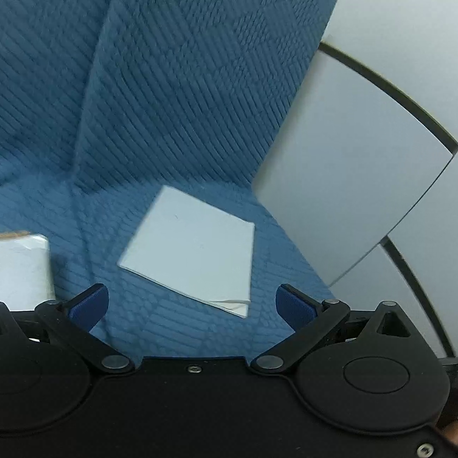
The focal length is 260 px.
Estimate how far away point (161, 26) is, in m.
0.250
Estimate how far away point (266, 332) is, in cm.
30.6
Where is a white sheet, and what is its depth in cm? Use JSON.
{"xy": [187, 245], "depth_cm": 36.6}
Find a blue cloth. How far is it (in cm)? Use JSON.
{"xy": [54, 115], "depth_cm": 30.1}
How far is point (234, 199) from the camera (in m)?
0.495
